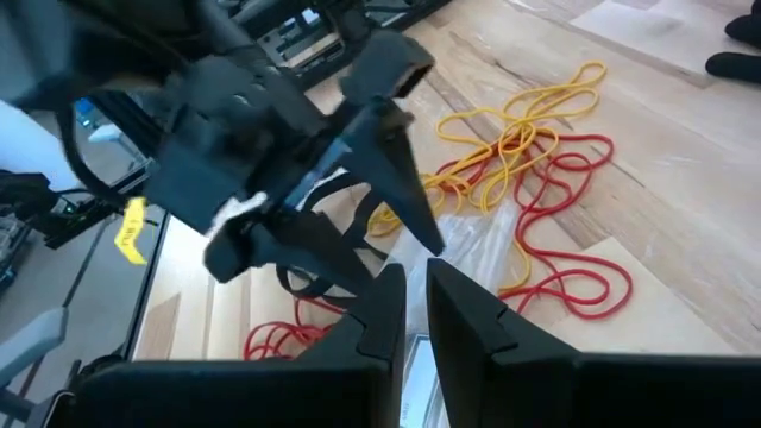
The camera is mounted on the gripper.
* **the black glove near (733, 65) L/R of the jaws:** right
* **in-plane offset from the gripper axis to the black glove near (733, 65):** 23 cm right; 6 cm up
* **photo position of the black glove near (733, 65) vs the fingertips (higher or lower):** higher
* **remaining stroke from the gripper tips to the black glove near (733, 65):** 18 cm
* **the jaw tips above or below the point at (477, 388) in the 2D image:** above
